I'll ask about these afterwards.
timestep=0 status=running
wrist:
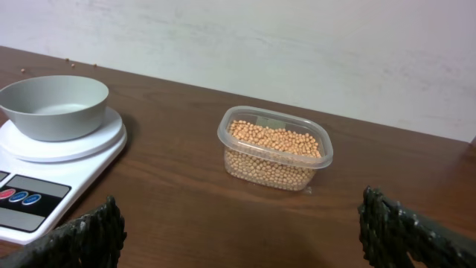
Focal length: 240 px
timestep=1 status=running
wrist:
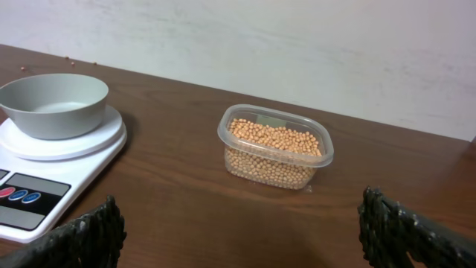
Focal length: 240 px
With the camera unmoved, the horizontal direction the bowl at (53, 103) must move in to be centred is right.
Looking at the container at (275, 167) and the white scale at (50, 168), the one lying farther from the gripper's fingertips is the white scale.
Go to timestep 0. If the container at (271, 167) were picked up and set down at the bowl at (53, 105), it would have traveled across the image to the left.
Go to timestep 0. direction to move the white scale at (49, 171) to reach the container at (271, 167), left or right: right
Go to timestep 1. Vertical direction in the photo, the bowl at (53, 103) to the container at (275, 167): down.
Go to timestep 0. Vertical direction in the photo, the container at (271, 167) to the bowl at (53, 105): up.
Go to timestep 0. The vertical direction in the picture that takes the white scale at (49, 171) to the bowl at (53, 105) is up.
